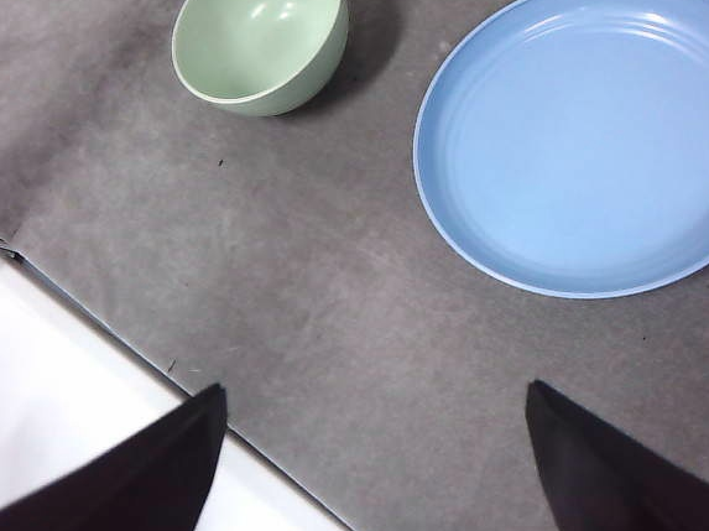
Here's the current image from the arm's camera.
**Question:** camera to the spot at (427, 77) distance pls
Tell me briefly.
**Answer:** Somewhere near 39.1 cm.

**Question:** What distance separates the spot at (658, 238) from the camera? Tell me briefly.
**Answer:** It's about 30.4 cm away.

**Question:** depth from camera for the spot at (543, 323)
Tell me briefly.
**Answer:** Roughly 31.6 cm from the viewpoint.

